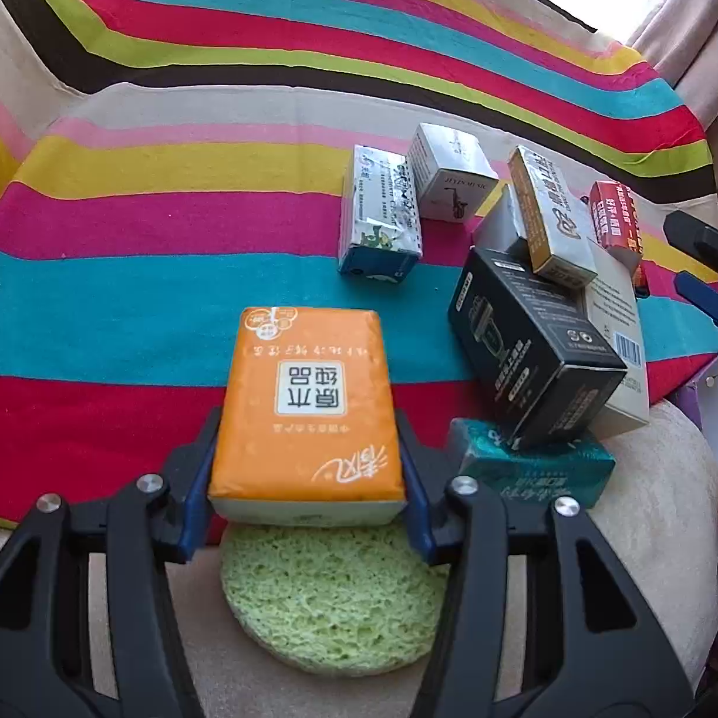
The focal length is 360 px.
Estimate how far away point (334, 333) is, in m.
0.118
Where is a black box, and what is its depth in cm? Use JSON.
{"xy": [532, 355], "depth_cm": 10.2}
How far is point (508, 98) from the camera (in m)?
0.321
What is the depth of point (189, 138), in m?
0.201
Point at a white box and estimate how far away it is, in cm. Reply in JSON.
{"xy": [450, 173], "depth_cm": 16.3}
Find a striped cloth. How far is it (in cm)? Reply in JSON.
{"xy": [128, 282], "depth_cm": 15.4}
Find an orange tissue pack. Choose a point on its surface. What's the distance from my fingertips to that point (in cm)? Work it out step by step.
Where the fingertips would meet: pixel (307, 416), depth ~ 13.1 cm
Orange tissue pack: pixel (303, 401), depth ~ 10.0 cm
Ahead = object depth - fingertip depth = 10.0 - 13.1 = -3.1 cm
Right of the fingertips ~ -0.1 cm
Down from the fingertips ~ -1.2 cm
Distance = sqrt(ahead**2 + right**2 + down**2) = sqrt((-3.1)**2 + (-0.1)**2 + (-1.2)**2) = 3.3 cm
